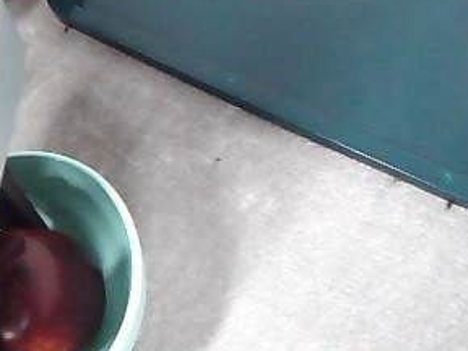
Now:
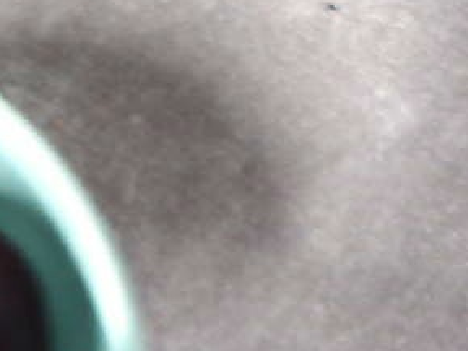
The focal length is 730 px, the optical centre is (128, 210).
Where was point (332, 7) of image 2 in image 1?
[218, 159]
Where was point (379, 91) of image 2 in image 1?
[238, 190]
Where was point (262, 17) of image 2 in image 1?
[191, 164]
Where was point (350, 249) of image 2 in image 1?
[231, 254]
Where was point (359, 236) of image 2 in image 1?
[234, 249]
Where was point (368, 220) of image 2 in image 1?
[237, 242]
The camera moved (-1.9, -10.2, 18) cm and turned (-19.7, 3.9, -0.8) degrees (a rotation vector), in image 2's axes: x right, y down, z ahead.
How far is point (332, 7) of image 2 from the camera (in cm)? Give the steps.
Match in image 1: (218, 159)
Lens distortion: small
Corrected for the turn = (218, 159) rotated by (19.7, -3.9, 0.8) degrees = (176, -108)
Shift in x = 176 - 332 = -156 px
Pixels from centre = 176 - 128 = 48 px
Depth = (focal length * move right - pixels from centre * move ahead) / shift = (730 * (-1.9) - 48 * 18) / (-156) = (-1387 - 864) / (-156) = -2251 / (-156) = 14.4 cm
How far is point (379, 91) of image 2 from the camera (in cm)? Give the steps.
Match in image 1: (238, 190)
Lens distortion: small
Corrected for the turn = (238, 190) rotated by (19.7, -3.9, 0.8) degrees = (195, -72)
Shift in x = 195 - 379 = -184 px
Pixels from centre = 195 - 128 = 67 px
Depth = (focal length * move right - pixels from centre * move ahead) / shift = (730 * (-1.9) - 67 * 18) / (-184) = (-1387 - 1206) / (-184) = -2593 / (-184) = 14.1 cm
